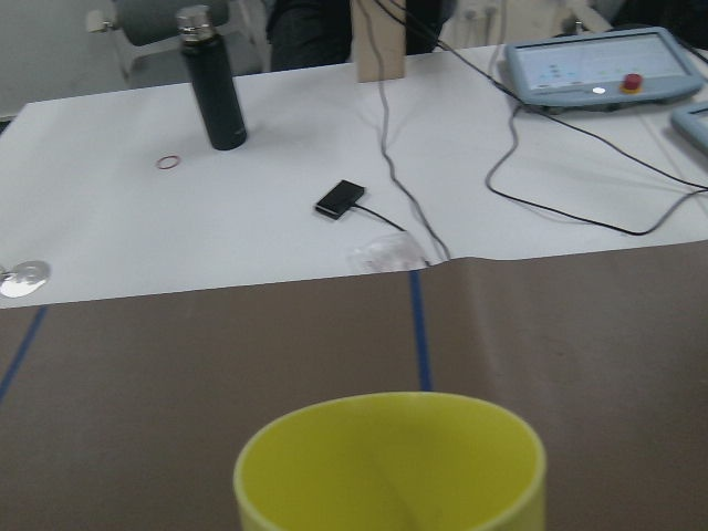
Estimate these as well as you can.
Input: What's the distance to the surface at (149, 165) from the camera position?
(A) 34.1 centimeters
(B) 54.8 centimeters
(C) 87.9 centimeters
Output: (C) 87.9 centimeters
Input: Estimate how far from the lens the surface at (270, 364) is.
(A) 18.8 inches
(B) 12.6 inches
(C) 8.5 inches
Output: (A) 18.8 inches
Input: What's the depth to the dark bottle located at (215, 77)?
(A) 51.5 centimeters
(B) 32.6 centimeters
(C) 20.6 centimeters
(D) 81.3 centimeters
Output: (D) 81.3 centimeters
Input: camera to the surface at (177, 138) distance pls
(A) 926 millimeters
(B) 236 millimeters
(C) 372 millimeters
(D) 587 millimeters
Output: (A) 926 millimeters
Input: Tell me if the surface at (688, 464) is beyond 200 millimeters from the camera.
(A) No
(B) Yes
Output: (B) Yes
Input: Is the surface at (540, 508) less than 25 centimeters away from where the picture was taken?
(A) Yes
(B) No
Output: (A) Yes
